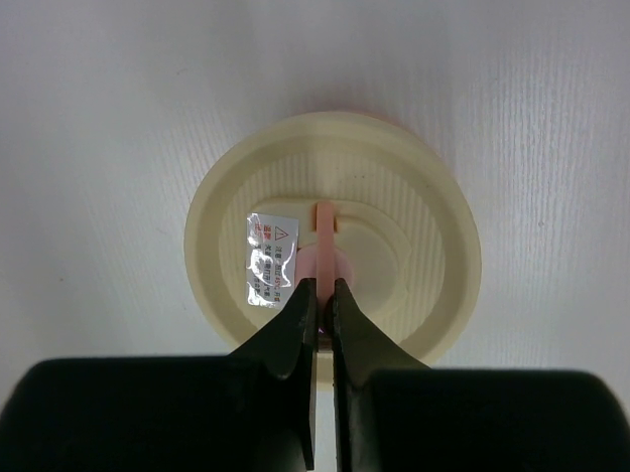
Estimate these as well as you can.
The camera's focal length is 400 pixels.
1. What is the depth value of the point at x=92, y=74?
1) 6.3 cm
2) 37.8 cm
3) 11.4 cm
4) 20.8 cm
4
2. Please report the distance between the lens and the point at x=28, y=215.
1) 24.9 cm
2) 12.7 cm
1
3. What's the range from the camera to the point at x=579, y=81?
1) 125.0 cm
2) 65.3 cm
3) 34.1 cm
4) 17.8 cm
4
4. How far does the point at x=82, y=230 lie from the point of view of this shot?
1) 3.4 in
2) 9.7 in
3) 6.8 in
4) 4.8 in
2
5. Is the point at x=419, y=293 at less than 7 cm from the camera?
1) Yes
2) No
2
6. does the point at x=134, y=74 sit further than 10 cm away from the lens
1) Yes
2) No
1
